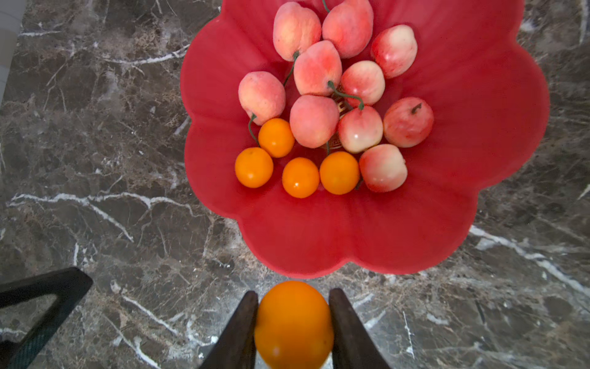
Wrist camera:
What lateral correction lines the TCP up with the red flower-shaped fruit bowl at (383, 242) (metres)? 0.062 metres to the right
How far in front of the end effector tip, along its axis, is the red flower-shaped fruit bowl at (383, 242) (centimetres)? 5.2 centimetres
